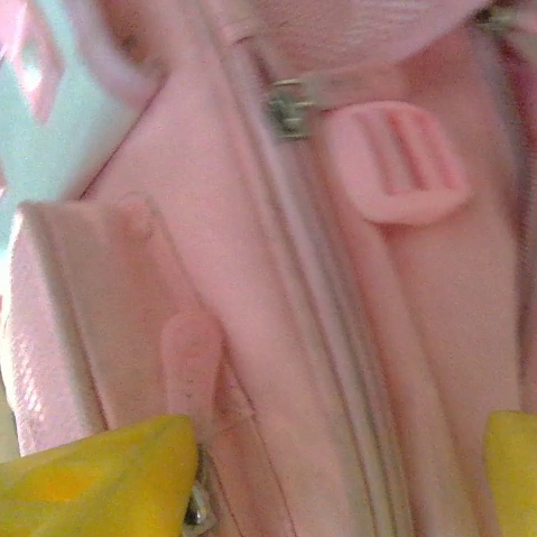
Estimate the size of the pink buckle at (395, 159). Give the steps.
Actual size ~ 3.3 cm
Endpoints: (370, 103), (425, 224)
Apparent size = sqrt((425 - 370)**2 + (224 - 103)**2) = 133 px
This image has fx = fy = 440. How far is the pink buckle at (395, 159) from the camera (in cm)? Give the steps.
Depth = focal length * actual size / apparent size = 440 * 3.3 / 133 = 10.9 cm
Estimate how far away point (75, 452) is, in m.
0.073
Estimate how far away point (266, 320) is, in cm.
9.5
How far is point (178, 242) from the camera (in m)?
0.108
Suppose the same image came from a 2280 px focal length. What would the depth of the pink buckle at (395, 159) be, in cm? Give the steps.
Depth = focal length * actual size / apparent size = 2280 * 3.3 / 133 = 56.6 cm
